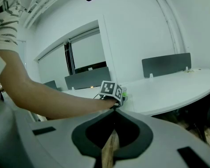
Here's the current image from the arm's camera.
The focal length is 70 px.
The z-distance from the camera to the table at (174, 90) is 30 centimetres.
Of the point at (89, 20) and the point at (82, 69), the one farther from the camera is the point at (82, 69).
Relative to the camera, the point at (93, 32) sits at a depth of 100 centimetres.
